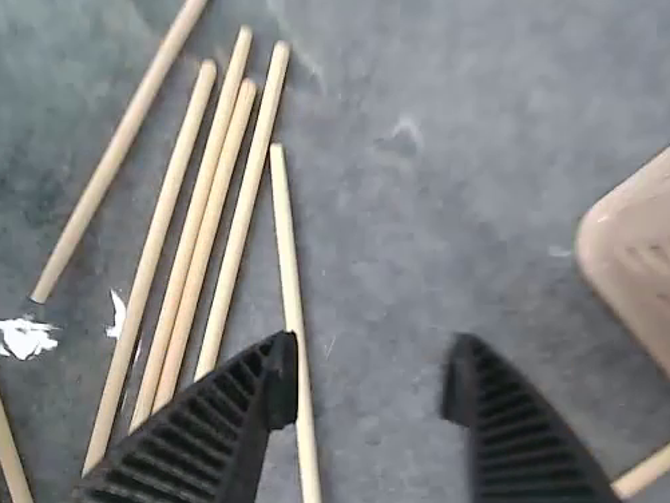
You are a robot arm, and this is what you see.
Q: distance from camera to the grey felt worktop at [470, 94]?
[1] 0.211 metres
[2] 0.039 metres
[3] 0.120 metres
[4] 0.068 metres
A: [1] 0.211 metres
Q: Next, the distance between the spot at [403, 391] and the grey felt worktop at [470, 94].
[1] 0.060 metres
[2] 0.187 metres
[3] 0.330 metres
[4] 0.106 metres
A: [4] 0.106 metres
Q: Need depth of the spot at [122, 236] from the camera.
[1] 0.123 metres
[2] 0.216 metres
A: [2] 0.216 metres
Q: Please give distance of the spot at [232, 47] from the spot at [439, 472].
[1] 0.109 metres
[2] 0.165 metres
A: [2] 0.165 metres
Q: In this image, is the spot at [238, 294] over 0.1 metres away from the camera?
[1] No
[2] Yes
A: [2] Yes
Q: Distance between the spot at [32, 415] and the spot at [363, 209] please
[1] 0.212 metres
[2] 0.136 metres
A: [2] 0.136 metres
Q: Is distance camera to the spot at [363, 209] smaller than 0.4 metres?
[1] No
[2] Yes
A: [2] Yes
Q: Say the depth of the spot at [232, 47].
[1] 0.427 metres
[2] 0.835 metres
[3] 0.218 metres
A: [3] 0.218 metres
